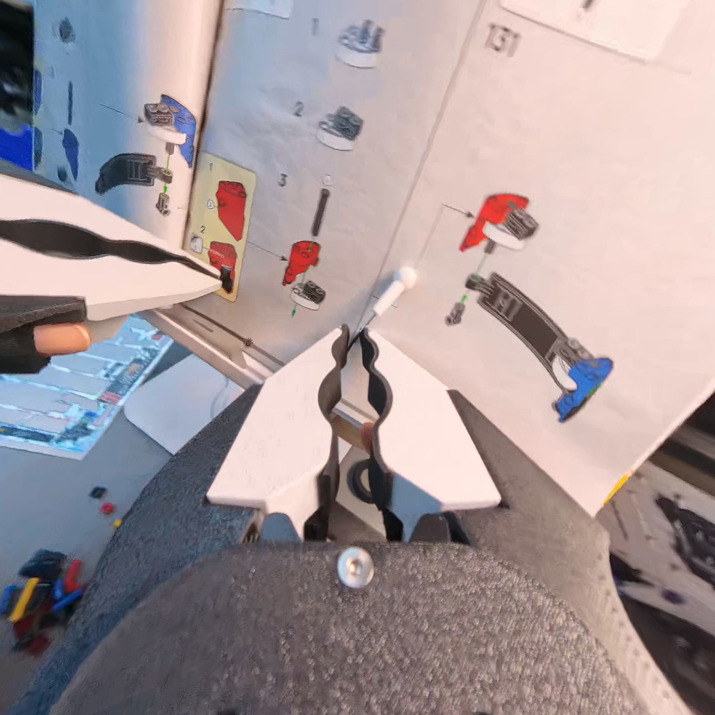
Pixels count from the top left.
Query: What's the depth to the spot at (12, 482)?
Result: It's about 0.250 m away.
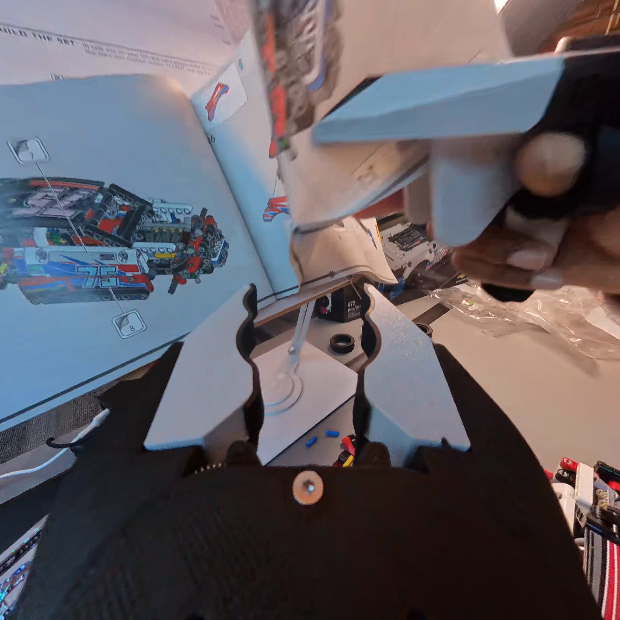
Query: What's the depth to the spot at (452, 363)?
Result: It's about 0.084 m away.
